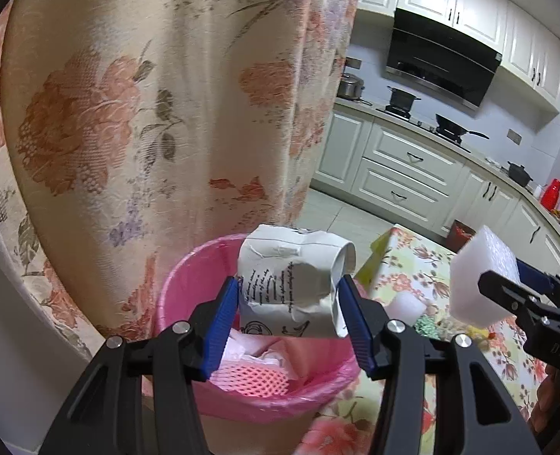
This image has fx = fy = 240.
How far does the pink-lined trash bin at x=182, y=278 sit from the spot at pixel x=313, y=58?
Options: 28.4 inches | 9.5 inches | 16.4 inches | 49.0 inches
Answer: 16.4 inches
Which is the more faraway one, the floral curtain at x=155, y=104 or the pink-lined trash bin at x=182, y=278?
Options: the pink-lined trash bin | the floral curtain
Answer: the pink-lined trash bin
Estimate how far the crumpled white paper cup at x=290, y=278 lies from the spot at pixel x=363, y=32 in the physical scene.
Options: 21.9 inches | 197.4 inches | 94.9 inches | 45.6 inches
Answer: 94.9 inches
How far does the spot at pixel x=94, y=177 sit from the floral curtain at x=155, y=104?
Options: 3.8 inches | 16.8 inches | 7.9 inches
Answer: 3.8 inches
